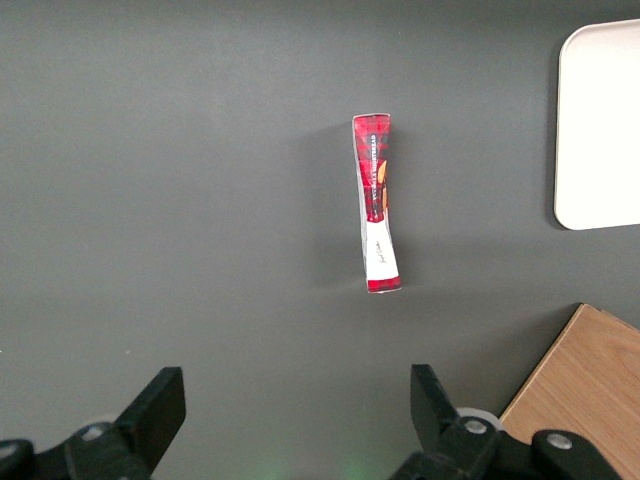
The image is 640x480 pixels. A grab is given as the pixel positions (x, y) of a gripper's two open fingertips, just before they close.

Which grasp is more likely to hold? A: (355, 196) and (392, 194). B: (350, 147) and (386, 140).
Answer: A

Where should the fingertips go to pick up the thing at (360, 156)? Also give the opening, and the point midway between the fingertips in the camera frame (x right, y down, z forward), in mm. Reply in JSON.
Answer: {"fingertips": [[354, 207], [393, 203]], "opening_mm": 47, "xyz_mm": [62, -48, 472]}

